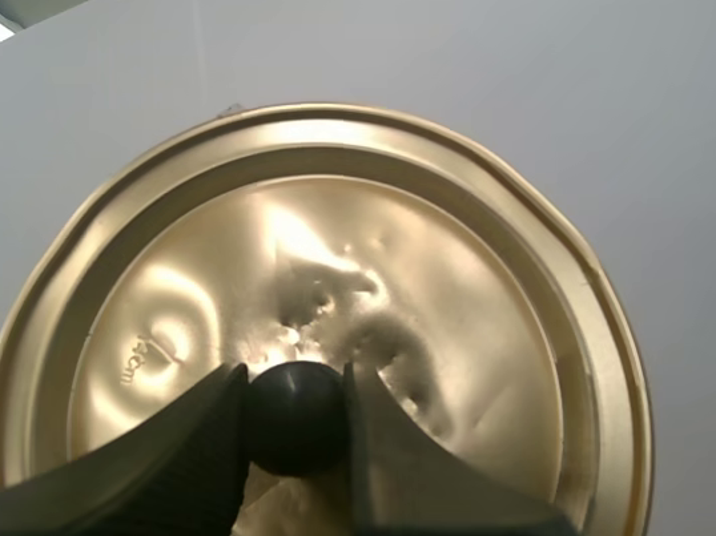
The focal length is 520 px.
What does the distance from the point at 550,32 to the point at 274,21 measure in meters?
0.214

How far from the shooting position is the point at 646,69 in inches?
14.98

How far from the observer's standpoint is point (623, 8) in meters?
0.388

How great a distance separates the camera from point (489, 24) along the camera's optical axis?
394 millimetres

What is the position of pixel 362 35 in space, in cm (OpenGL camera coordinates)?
(0.4, 18.3, -40.0)

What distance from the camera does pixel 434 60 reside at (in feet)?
1.291

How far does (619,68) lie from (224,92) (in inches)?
11.84

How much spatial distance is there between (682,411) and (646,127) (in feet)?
0.660

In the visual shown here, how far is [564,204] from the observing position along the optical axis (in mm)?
370

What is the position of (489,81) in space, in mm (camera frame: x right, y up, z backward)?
(99, 141, -389)

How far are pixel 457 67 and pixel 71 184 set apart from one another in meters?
0.313

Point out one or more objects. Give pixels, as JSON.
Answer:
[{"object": "gold lid", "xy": [318, 325]}]

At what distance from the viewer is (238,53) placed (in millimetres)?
404

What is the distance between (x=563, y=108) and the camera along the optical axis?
0.382 m

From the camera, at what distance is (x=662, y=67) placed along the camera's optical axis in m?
0.380
